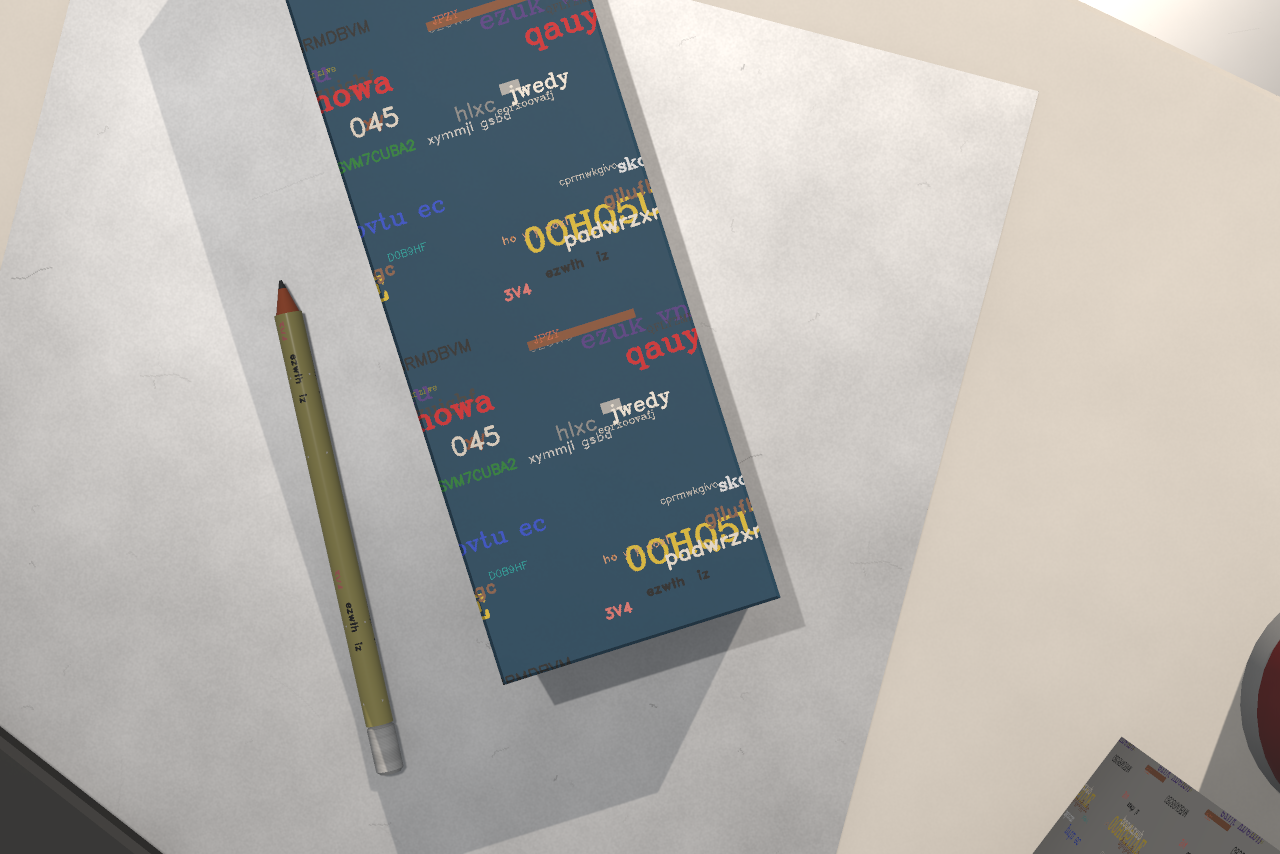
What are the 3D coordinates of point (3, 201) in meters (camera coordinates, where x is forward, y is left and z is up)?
(0.528, 0.171, 0.061)

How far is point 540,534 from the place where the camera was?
0.46 m

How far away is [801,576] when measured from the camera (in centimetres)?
52.5

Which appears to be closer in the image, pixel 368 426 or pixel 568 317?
pixel 568 317

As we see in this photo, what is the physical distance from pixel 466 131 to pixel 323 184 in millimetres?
80

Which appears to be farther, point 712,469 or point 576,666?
point 576,666

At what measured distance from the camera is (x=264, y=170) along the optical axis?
1.722 feet

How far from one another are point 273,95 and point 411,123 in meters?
0.08

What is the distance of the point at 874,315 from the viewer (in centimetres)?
52.4

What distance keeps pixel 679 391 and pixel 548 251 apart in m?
0.04

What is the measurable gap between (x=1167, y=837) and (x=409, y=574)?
20.6 cm

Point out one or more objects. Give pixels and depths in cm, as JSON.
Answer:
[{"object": "pen", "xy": [337, 534], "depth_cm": 51.9}]

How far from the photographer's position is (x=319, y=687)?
0.53 metres

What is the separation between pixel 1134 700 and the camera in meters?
0.53

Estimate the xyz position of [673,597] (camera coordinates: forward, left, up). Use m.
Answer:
(0.459, -0.008, -0.040)

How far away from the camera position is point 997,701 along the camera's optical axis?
52.7cm

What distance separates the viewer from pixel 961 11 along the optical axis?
1.723 feet
